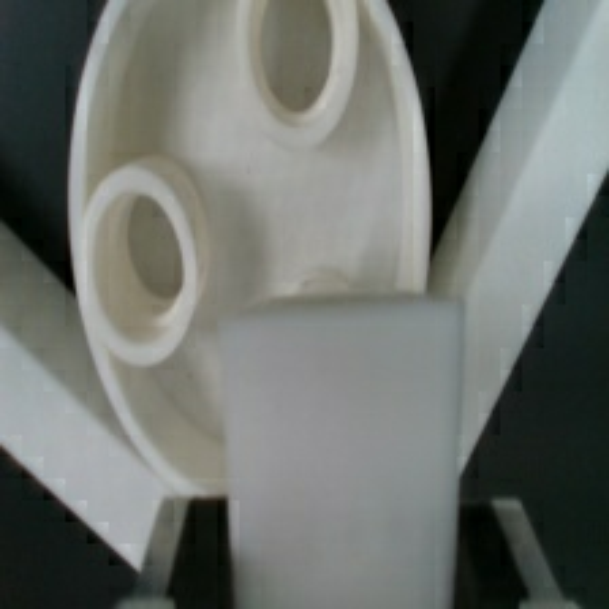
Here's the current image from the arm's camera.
From the camera, how far is point <428, 85> (mm)?
Answer: 140 millimetres
Where in the image can you see a leg? Don't guess: give "NOT_FOUND" if it isn't shown.
Answer: <341, 436>
How far is point <545, 526> from point <387, 444> (mm)?
Answer: 135 millimetres
what is distance between the seat disc near <210, 327> and point <330, 420>
[mm]
Don't guess: give "NOT_FOUND" if it isn't shown.
Answer: 84 millimetres
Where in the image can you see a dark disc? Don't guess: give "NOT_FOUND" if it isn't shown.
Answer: NOT_FOUND
